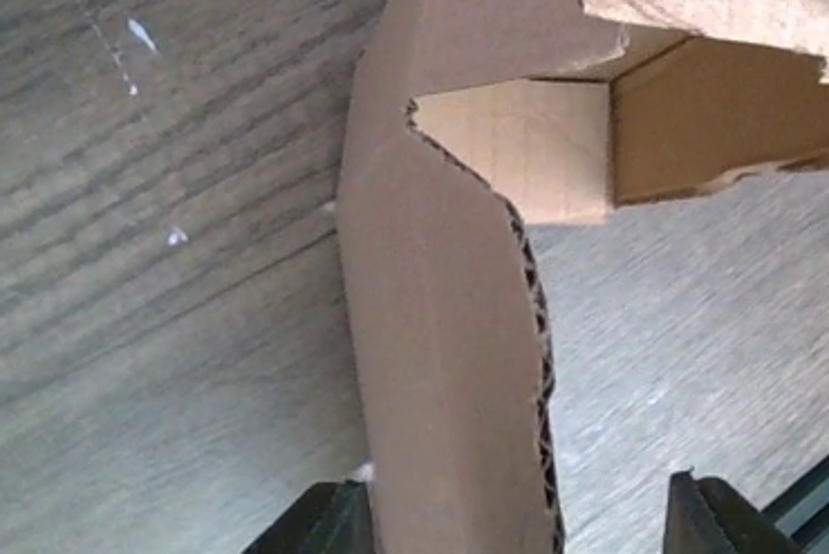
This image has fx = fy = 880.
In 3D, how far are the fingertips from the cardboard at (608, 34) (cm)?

5.3 cm, roughly.

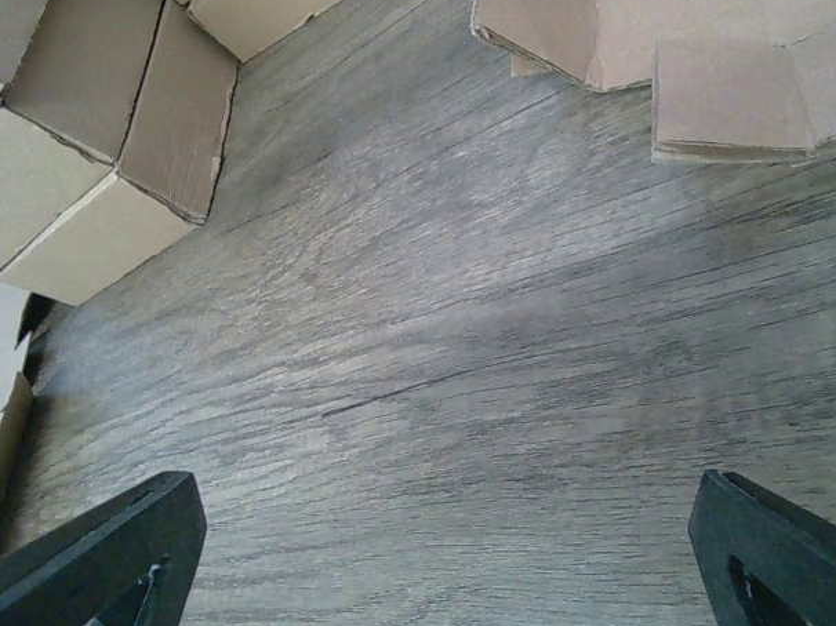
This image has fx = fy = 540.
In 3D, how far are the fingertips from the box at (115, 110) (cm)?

35.8 cm, roughly.

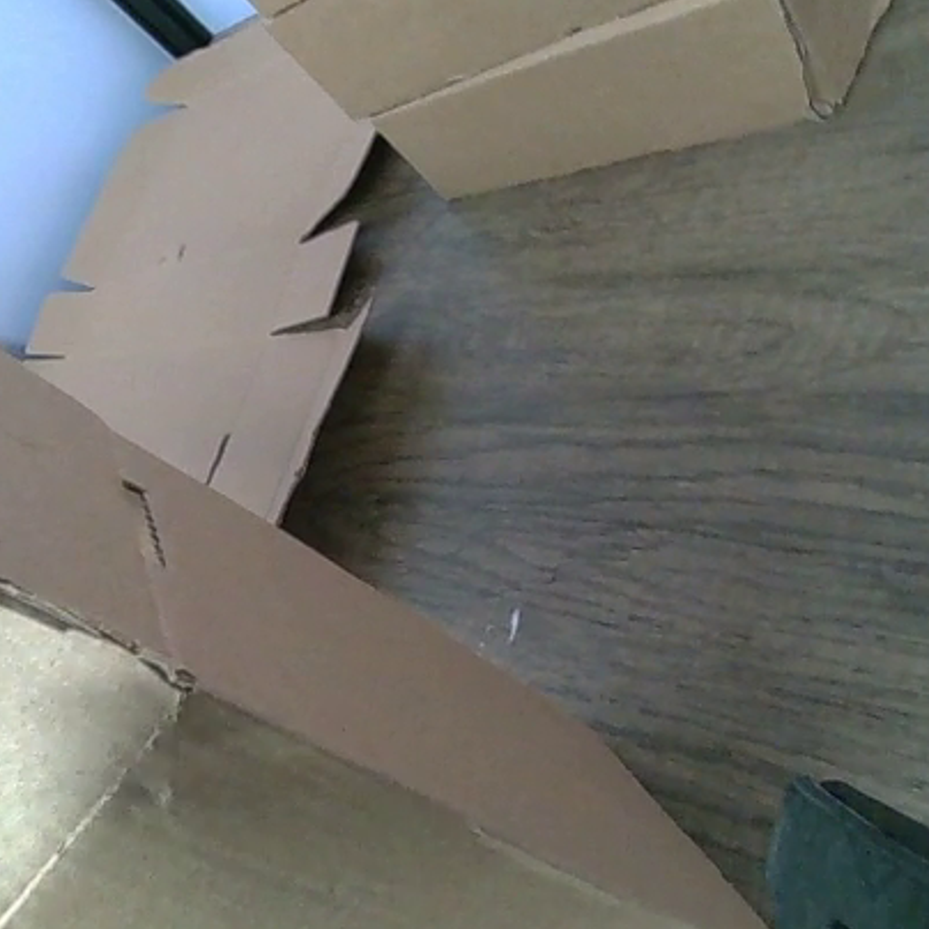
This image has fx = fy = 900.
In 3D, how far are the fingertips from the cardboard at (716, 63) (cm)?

31.3 cm, roughly.

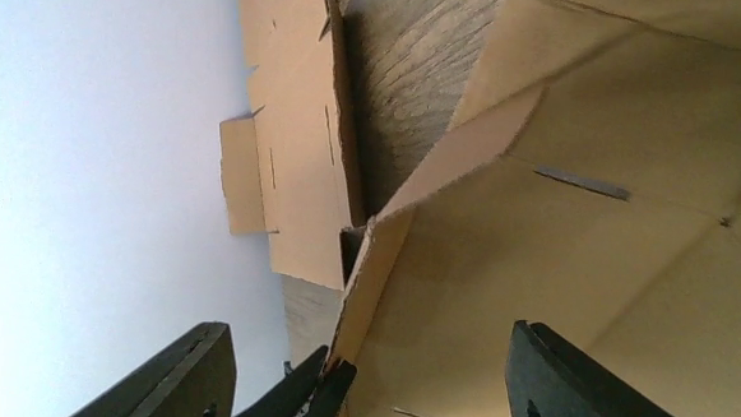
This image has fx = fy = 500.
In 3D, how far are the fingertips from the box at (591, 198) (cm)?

9.2 cm, roughly.

